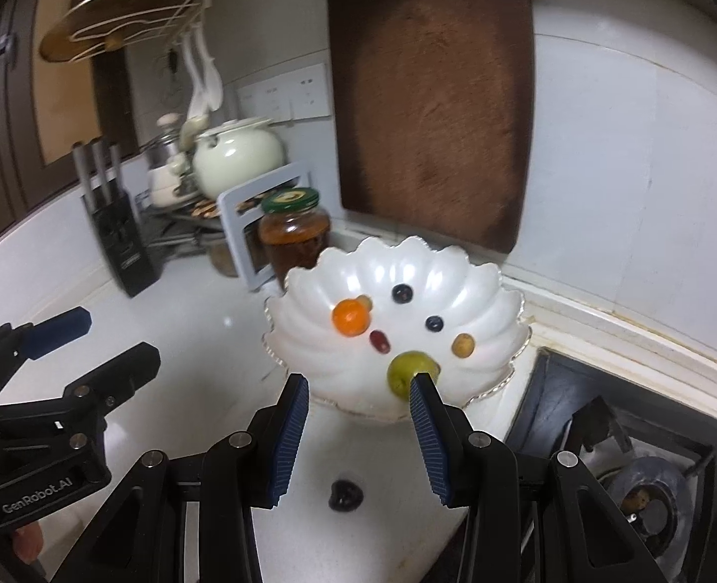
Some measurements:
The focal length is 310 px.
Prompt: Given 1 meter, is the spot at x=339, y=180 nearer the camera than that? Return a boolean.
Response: true

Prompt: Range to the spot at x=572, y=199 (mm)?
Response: 279 millimeters

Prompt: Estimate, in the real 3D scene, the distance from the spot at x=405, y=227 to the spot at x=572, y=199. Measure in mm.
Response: 249 millimeters

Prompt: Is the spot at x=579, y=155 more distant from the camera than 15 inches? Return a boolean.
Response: false

